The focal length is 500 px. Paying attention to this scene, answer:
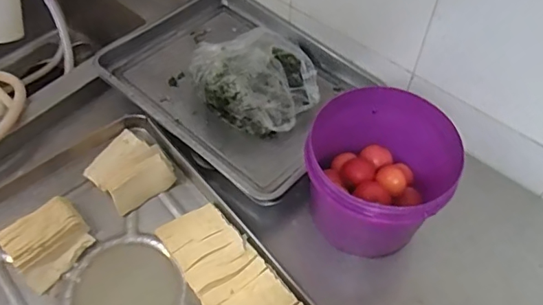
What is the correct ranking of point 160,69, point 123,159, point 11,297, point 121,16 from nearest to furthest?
point 11,297, point 123,159, point 160,69, point 121,16

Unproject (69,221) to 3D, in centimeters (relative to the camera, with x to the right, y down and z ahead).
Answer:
(-33.3, 11.4, 82.4)

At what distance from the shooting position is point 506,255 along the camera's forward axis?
0.848 m

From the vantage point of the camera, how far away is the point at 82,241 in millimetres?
832

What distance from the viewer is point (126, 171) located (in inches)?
34.74

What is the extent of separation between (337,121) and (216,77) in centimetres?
24.2

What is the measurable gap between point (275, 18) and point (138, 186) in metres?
0.479

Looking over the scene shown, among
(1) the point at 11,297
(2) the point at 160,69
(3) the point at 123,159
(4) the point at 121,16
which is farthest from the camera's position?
(4) the point at 121,16

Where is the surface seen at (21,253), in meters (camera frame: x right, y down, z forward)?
(-0.398, 0.161, 0.797)

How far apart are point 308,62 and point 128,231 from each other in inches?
18.34

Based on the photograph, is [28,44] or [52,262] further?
[28,44]

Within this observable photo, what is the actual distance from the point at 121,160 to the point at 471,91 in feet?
2.094

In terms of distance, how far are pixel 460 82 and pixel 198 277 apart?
0.565 metres

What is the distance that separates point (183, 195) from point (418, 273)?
42.9 centimetres

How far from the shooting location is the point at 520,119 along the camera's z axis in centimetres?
85.1

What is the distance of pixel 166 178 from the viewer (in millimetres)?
896

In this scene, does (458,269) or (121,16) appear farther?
(121,16)

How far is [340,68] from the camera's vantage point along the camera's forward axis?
1034 mm

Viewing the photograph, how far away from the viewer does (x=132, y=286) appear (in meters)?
0.811

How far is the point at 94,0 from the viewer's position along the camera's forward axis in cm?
130.6

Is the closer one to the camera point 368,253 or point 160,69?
point 368,253

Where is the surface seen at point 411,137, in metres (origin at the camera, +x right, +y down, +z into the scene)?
(0.250, -0.026, 0.895)

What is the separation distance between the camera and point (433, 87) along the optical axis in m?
0.930
